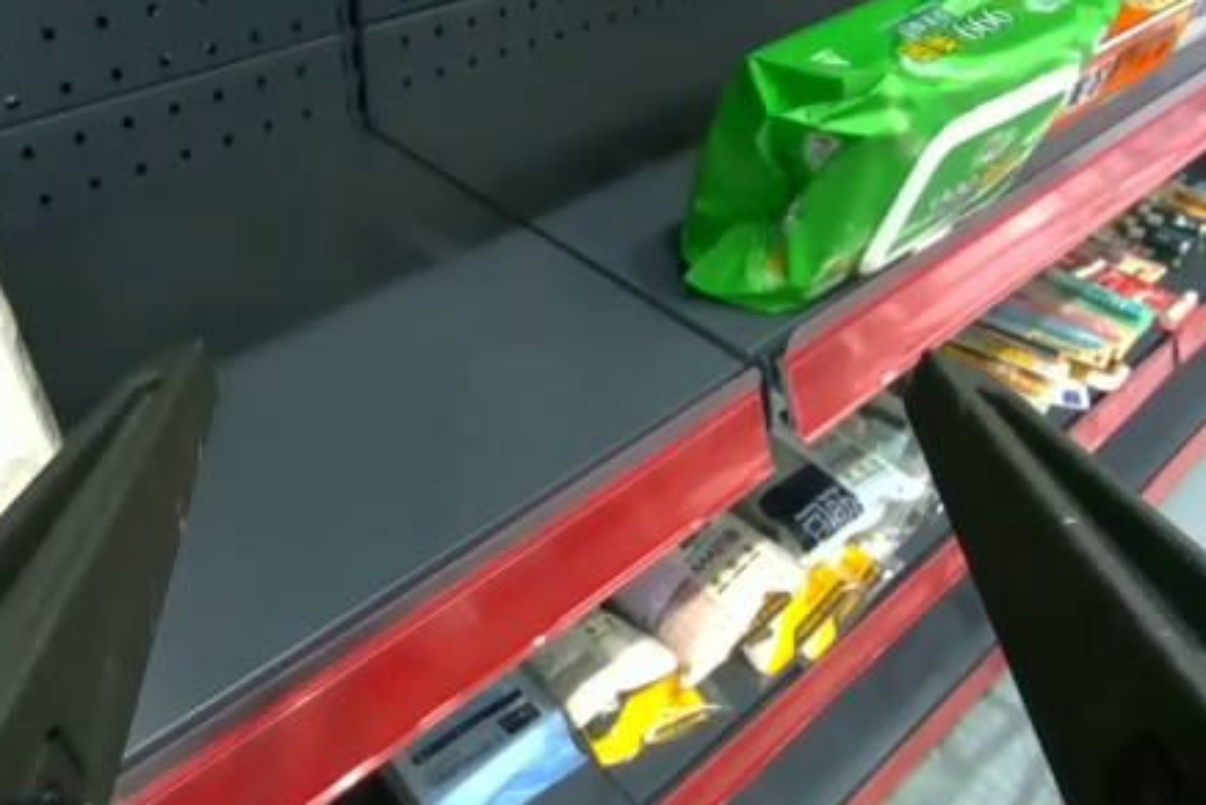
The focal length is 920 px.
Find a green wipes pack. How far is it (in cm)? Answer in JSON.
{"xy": [903, 98], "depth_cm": 32.2}
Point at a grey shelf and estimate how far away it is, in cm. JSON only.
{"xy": [391, 432], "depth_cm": 34.9}
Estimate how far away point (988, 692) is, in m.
1.259
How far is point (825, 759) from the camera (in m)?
1.060
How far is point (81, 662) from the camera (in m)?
0.087
